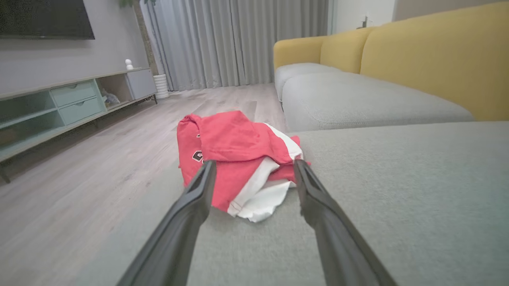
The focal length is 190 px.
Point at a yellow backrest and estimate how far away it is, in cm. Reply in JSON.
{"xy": [437, 53], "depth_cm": 79.1}
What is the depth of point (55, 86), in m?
1.409
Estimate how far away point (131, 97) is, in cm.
228.2
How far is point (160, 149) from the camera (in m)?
1.384
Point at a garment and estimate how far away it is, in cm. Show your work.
Pixel: (255, 152)
Opposite edges: (176, 136), (289, 187)
Apparent span = sqrt((289 - 176)^2 + (187 - 136)^2) = 124 px
Physical span ≈ 18.5 cm
Depth = focal length * physical span / apparent span = 190 * 18.5 / 124 = 28.3 cm
